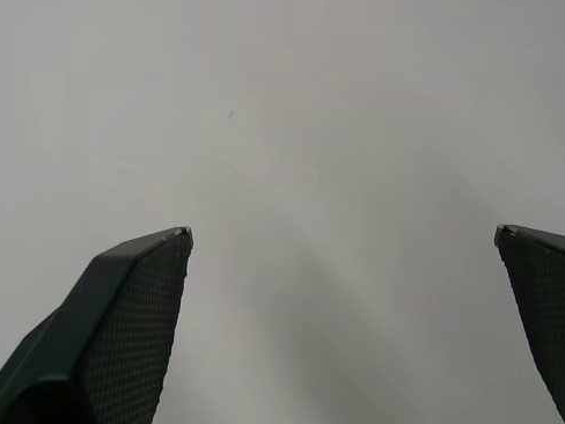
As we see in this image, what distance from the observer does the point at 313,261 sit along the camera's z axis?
16.4 cm

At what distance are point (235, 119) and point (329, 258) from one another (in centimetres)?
7.3

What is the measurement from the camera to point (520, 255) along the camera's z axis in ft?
0.292

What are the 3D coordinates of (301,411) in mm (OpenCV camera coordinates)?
(6, 60, 138)

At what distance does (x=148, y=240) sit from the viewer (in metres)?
0.090

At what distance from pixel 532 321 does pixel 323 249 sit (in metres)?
0.087

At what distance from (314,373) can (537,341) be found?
0.078 metres

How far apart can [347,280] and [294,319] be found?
0.074 feet

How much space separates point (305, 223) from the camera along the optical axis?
0.170 metres

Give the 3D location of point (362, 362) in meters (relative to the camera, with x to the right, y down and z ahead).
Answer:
(0.026, 0.048, 0.145)

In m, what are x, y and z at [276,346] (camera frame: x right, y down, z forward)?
(-0.002, 0.044, 0.150)

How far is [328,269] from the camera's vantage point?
16.2cm

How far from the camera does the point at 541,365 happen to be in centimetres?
8.1

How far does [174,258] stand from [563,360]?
0.242ft

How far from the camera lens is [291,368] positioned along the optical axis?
0.147m

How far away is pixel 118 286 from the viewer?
0.228 feet

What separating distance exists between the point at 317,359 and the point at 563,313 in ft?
0.288

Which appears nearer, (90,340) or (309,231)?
(90,340)

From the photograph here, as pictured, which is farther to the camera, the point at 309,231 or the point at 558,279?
the point at 309,231

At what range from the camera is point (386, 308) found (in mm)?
152
